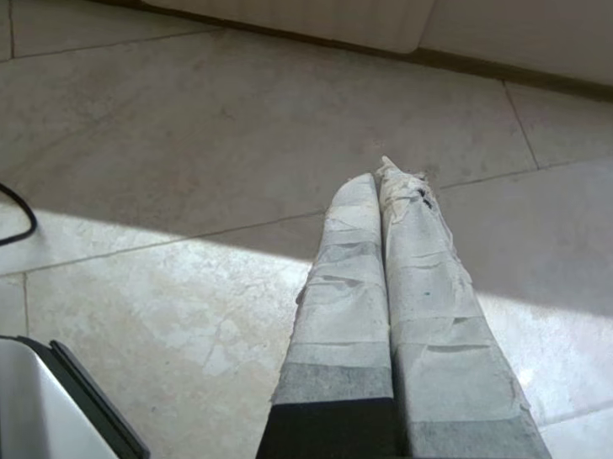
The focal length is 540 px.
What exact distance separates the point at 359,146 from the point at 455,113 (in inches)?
6.66

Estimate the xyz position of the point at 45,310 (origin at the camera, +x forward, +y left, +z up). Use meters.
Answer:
(0.702, 0.328, -0.102)

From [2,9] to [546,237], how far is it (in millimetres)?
909

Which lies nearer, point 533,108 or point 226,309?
point 226,309

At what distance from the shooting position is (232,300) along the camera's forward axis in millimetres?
712

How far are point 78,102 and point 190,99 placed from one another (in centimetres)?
16.2

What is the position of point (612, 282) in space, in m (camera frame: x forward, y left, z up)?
(0.762, -0.442, -0.076)

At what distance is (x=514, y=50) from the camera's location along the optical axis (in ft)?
2.576

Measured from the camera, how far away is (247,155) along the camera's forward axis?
0.790 metres

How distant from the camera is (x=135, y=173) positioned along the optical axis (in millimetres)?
772

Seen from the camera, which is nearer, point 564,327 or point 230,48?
point 564,327

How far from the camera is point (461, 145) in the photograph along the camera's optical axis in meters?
0.818

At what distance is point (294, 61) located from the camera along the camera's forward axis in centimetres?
85.5

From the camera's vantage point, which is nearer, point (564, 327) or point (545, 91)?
point (564, 327)

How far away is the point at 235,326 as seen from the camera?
27.58 inches

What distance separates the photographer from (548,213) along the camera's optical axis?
79.4 cm

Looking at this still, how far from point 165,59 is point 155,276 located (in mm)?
350

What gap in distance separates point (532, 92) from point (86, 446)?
31.44 inches

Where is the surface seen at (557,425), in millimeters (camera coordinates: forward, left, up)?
(689, -324, -254)

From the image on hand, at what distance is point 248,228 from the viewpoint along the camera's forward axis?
0.749m

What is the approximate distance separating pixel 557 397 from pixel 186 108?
0.657 meters
